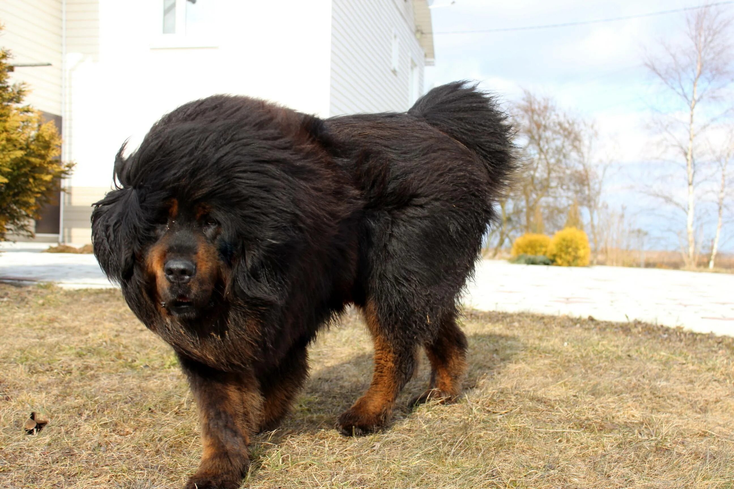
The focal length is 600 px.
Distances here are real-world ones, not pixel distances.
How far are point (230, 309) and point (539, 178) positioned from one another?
1868cm

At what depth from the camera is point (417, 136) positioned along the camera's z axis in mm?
3191

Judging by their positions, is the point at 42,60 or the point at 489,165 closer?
the point at 489,165

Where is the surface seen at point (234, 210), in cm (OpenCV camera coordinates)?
(-52, -13, 234)

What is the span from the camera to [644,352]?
5.17 metres

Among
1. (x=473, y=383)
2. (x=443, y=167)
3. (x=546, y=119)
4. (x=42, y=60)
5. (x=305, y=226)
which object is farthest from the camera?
(x=546, y=119)

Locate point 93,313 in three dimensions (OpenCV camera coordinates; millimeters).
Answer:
(-2821, 717, 6148)

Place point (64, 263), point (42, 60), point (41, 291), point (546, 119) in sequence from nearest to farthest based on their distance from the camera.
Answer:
point (41, 291), point (64, 263), point (42, 60), point (546, 119)

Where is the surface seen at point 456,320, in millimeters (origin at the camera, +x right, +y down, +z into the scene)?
(572, 487, 3828)

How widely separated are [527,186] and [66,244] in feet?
44.2

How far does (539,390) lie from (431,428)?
1056 millimetres

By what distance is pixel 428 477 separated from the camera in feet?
8.44

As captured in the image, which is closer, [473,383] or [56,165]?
[473,383]

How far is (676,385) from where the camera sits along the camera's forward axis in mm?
4180

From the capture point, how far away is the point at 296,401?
3.60 metres

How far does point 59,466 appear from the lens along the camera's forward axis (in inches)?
103

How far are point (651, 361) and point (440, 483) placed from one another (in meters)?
3.12

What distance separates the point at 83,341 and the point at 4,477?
261 cm

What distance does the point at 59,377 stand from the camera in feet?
13.0

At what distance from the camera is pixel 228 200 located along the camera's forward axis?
234 cm

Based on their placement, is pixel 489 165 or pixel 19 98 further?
pixel 19 98

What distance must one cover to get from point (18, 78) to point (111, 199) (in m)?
14.3

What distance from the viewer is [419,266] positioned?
3.08m
